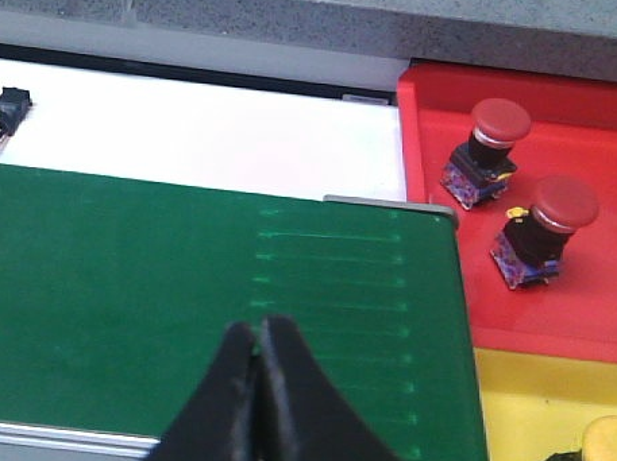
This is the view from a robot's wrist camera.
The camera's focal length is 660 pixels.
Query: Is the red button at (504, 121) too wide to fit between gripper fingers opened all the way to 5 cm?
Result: No.
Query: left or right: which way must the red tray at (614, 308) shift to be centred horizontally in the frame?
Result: Left.
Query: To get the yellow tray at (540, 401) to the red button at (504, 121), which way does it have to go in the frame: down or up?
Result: Up.
